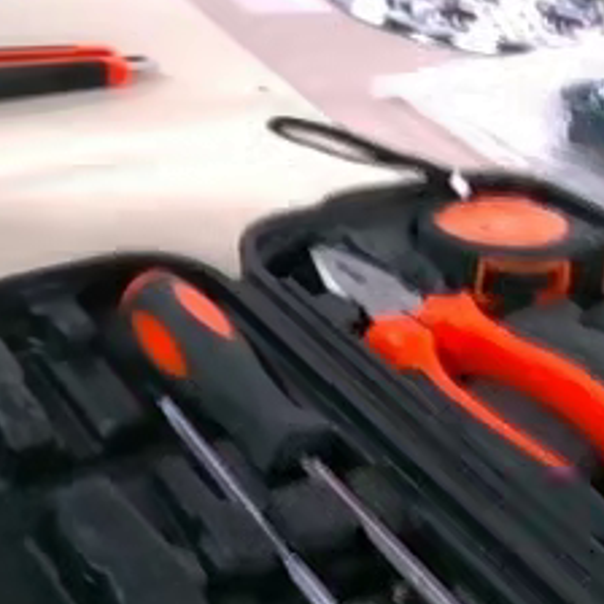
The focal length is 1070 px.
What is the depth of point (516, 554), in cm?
24.2
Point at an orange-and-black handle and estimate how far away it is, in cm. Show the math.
Pixel: (200, 354)
Edges: (185, 404), (249, 345)
Apparent size = sqrt((249 - 185)**2 + (404 - 345)**2) = 87 px
Actual size ~ 2.5 cm
Depth = focal length * actual size / apparent size = 1070 * 2.5 / 87 = 30.7 cm
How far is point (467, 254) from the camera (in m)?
0.346
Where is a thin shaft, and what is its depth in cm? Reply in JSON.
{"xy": [411, 570], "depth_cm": 25.0}
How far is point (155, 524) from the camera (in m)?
0.260
